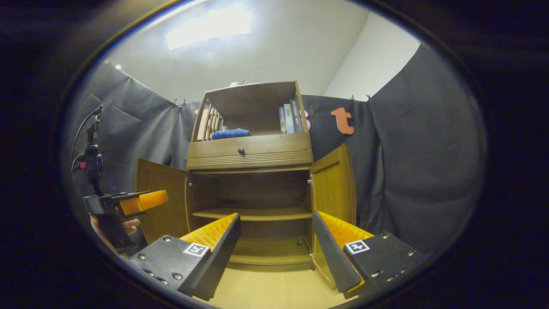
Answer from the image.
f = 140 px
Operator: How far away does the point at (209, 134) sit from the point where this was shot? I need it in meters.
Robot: 0.783 m
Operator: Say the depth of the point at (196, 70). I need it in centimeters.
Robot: 152.6 cm
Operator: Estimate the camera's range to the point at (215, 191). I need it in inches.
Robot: 28.5 in
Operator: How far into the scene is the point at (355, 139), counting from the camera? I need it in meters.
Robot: 0.970 m
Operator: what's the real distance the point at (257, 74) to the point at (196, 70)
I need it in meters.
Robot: 1.080 m
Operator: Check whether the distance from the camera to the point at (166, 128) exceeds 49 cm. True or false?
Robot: true
